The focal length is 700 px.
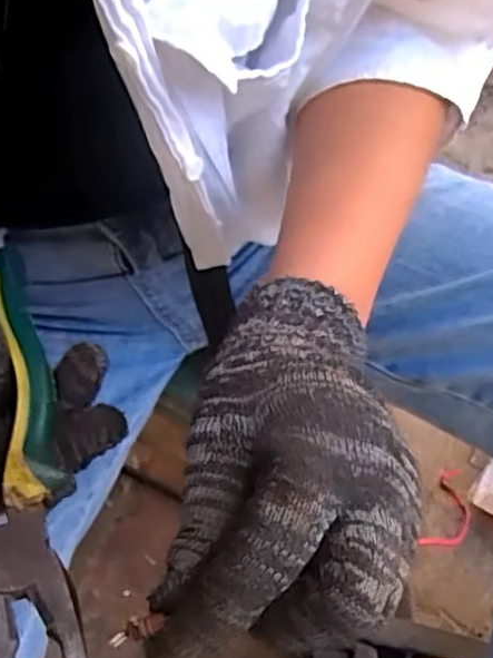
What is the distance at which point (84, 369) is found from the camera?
307mm

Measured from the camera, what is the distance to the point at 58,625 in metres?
0.239

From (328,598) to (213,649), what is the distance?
0.123ft

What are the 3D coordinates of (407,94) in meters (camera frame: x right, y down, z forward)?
(0.074, -0.104, 0.327)

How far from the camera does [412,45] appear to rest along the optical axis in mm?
336

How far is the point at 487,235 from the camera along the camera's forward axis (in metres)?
0.453

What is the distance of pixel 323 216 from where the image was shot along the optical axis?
30.3 centimetres

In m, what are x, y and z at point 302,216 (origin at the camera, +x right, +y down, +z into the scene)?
(0.025, -0.047, 0.314)

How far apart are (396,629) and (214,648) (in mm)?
536

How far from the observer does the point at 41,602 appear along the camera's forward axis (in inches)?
9.60

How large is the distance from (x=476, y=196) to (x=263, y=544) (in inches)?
13.83

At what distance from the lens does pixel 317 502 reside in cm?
20.3

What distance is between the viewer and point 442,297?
0.462 m

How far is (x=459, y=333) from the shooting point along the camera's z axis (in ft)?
1.476

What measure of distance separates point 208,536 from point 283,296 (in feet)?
0.323

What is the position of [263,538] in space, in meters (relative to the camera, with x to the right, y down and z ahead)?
(0.005, 0.062, 0.199)
